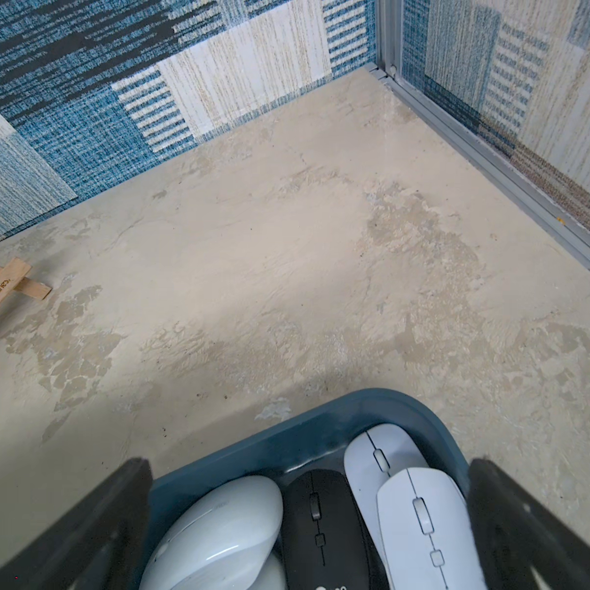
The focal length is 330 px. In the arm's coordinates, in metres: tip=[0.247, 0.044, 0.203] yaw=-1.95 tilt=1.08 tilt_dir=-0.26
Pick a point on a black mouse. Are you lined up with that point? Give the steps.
Black mouse: at (319, 521)
Spot straight below the gripper: (361, 514)
Offset right in the picture ~ -0.030 m
Offset up in the picture ~ -0.002 m
Picture right, in the arm's axes = (cos(yaw), sin(yaw)) = (cos(-1.95), sin(-1.95)) = (-0.370, -0.929)
Picture up, in the arm's axes = (-sin(yaw), cos(yaw)) = (0.929, -0.370)
Move = offset right * picture right + offset up * picture up = -0.030 * (-0.370, -0.929) + (-0.002) * (0.929, -0.370) = (0.009, 0.029) m
New position = tip + move = (0.247, 0.044) + (0.009, 0.029) = (0.256, 0.073) m
Length of the move = sqrt(0.009**2 + 0.029**2) = 0.030 m
Lined up (within 0.02 m)? 0.030 >= 0.02, so no
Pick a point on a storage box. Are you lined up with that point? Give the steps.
Storage box: at (304, 440)
Spot straight below the gripper: (361, 514)
Offset right in the picture ~ -0.038 m
Offset up in the picture ~ 0.045 m
Picture right, in the arm's axes = (cos(yaw), sin(yaw)) = (cos(-1.95), sin(-1.95)) = (-0.370, -0.929)
Picture up, in the arm's axes = (-sin(yaw), cos(yaw)) = (0.929, -0.370)
Move = offset right * picture right + offset up * picture up = -0.038 * (-0.370, -0.929) + 0.045 * (0.929, -0.370) = (0.056, 0.019) m
New position = tip + move = (0.247, 0.044) + (0.056, 0.019) = (0.303, 0.063) m
Length of the move = sqrt(0.056**2 + 0.019**2) = 0.059 m
Lined up (within 0.02 m)? 0.059 >= 0.02, so no
